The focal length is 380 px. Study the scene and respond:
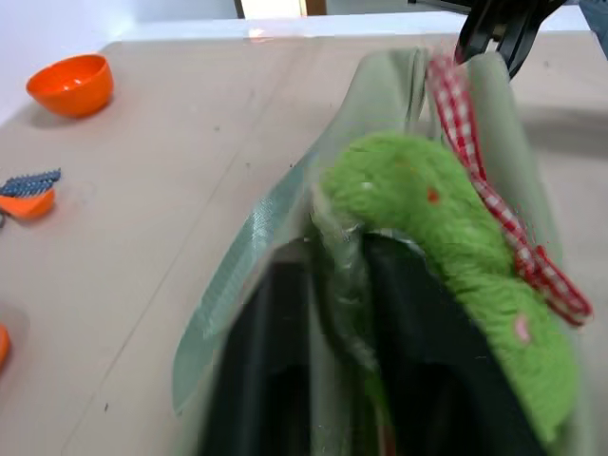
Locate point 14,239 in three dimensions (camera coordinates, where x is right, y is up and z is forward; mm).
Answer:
(-285, -12, 355)

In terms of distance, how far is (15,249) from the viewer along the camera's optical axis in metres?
0.346

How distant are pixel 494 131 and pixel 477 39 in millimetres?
86

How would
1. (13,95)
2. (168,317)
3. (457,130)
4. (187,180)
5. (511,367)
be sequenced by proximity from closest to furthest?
(511,367) → (457,130) → (168,317) → (187,180) → (13,95)

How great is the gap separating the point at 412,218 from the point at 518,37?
0.506 ft

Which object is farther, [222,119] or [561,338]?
[222,119]

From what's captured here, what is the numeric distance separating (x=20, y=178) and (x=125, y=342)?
0.281m

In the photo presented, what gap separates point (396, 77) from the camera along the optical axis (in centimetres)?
15.1

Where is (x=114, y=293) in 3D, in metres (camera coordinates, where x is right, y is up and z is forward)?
(-0.154, -0.053, 0.295)

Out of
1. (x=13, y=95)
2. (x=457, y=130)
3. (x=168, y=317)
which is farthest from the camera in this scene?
(x=13, y=95)

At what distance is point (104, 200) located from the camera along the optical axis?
1.232 feet

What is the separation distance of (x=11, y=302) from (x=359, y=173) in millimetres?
343

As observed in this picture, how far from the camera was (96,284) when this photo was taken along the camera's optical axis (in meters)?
0.303

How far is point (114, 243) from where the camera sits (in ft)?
1.090

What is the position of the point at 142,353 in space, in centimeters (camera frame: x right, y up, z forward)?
(-11.5, -8.9, 25.7)

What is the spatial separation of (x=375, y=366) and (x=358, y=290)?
0.056 ft

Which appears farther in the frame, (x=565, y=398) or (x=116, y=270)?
(x=116, y=270)

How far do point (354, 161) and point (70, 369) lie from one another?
0.268m

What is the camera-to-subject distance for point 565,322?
9.0 cm

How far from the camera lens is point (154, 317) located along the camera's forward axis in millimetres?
275

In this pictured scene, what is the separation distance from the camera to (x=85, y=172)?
41.3cm

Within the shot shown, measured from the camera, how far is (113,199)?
37.4 centimetres
